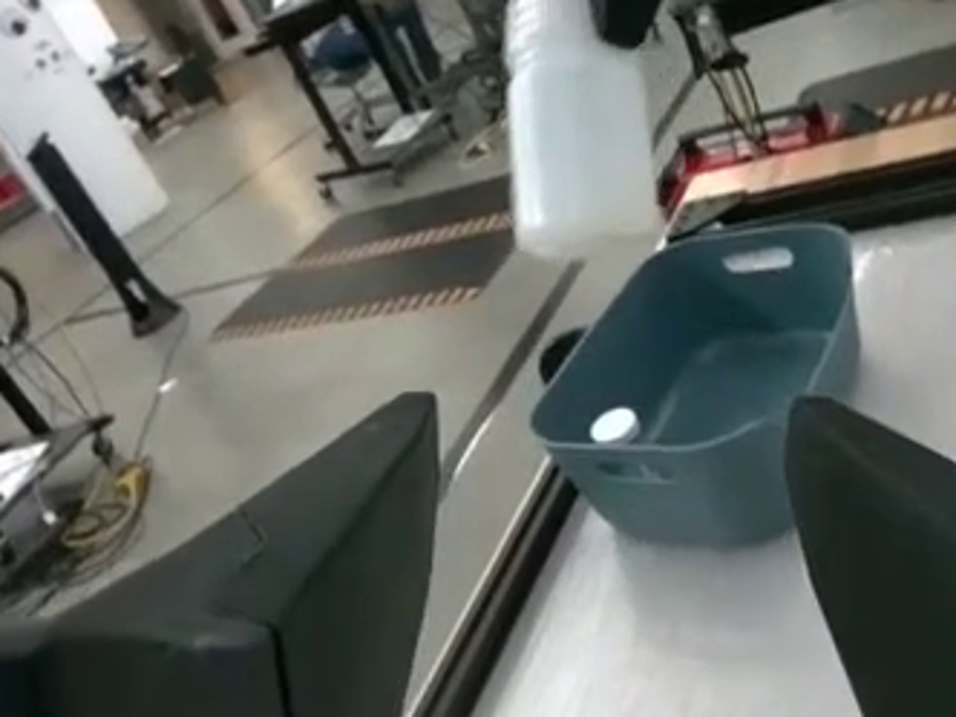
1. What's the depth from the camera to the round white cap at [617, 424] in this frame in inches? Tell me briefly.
20.0 in, roughly.
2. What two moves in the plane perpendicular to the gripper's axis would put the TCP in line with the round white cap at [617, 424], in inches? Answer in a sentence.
Move 1.4 in right and 7.7 in down.
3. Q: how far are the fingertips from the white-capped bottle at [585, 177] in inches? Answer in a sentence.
The gap is 4.1 in.
